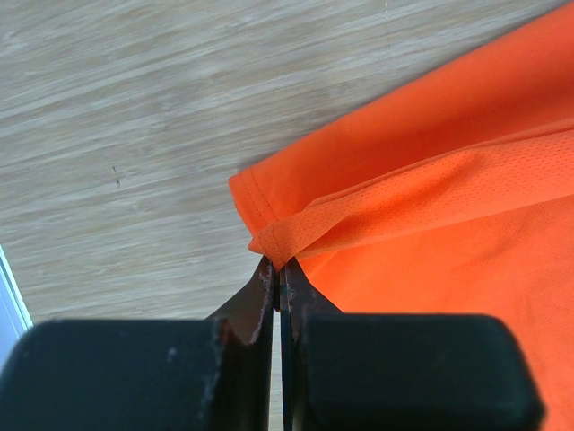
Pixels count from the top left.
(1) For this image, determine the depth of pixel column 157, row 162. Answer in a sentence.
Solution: That's 8.5 inches.
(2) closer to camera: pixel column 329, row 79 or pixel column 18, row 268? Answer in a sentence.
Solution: Pixel column 329, row 79 is nearer the lens.
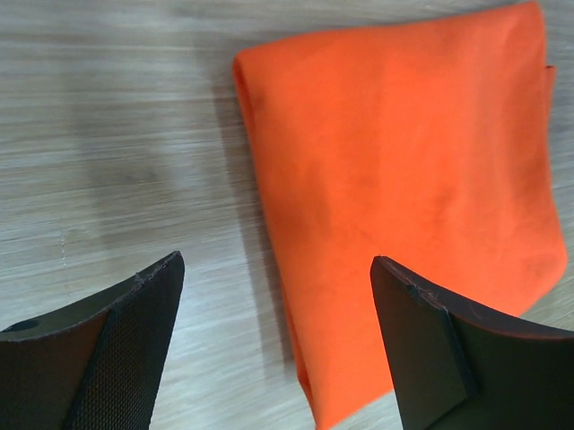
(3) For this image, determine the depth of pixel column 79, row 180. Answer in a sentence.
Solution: That's 5.8 inches.
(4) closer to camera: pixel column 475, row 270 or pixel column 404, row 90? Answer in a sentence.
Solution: Pixel column 404, row 90 is nearer the lens.
